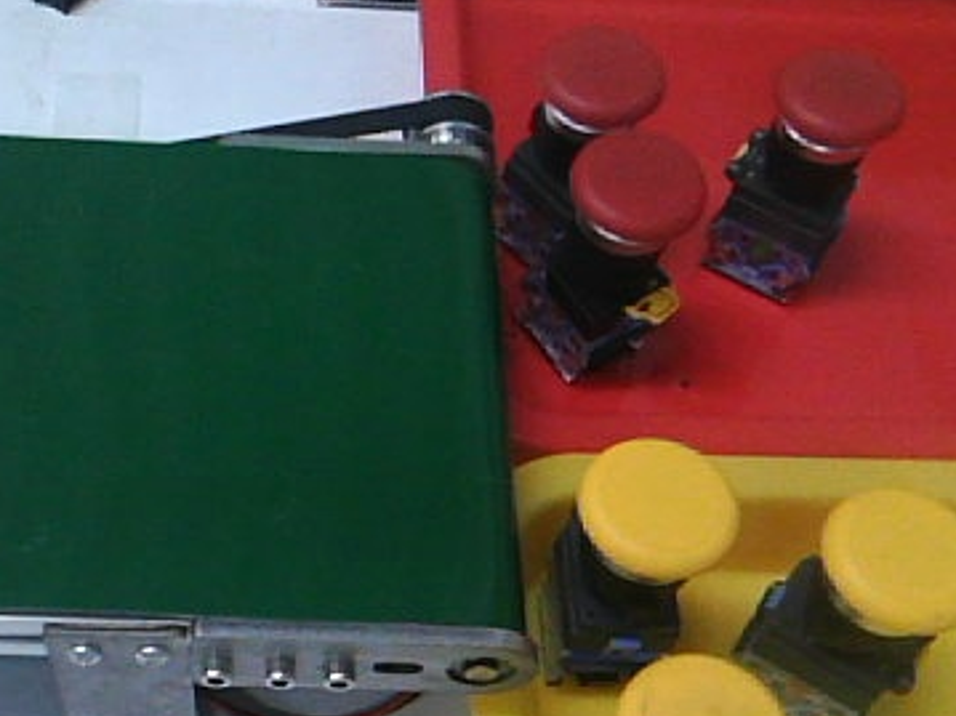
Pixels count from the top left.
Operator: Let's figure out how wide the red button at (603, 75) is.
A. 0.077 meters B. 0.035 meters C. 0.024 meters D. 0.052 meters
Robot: B
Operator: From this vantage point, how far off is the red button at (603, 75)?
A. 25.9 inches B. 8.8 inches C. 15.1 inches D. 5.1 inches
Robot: C
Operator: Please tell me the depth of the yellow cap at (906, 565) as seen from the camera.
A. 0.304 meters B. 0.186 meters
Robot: A
